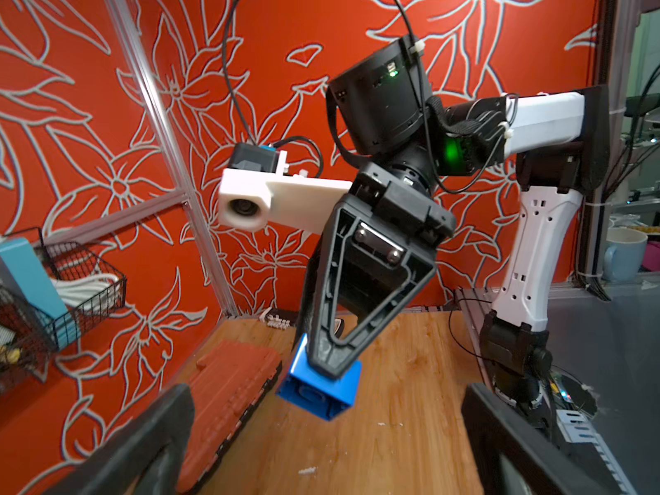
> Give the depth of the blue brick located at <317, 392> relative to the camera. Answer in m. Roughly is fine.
0.13m
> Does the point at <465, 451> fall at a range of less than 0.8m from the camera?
Yes
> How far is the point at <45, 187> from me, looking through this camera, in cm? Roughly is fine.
51cm
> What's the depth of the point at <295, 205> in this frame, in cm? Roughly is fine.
19cm
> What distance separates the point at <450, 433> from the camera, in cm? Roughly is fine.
45cm
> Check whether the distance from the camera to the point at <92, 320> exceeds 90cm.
No
